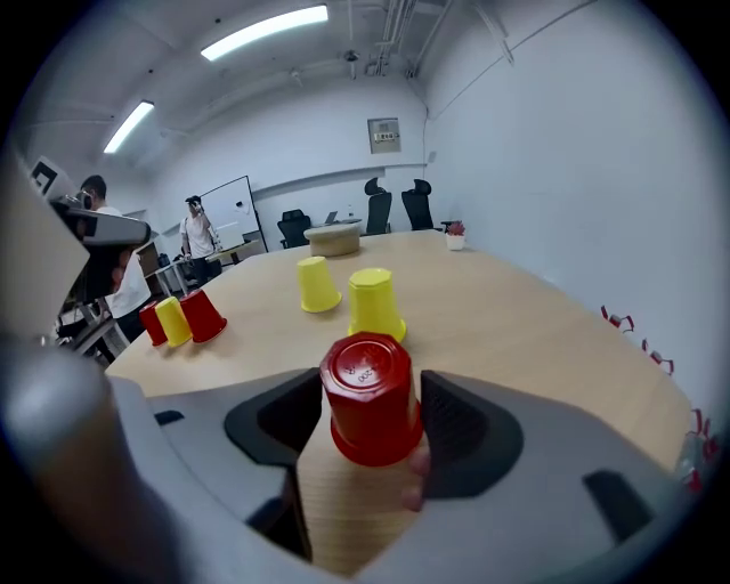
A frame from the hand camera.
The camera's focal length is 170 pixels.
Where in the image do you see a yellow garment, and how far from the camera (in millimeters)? I don't see the yellow garment anywhere in the frame.
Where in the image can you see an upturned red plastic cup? (371, 400)
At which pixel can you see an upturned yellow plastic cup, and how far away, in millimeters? (375, 302), 171 mm
